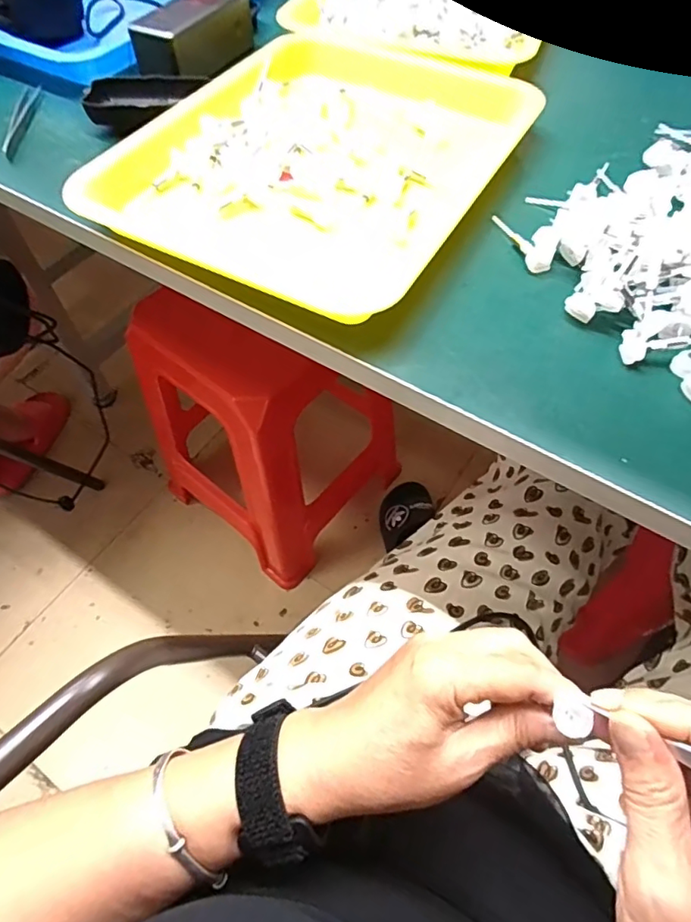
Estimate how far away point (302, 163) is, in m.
0.41
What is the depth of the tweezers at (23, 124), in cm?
48.1
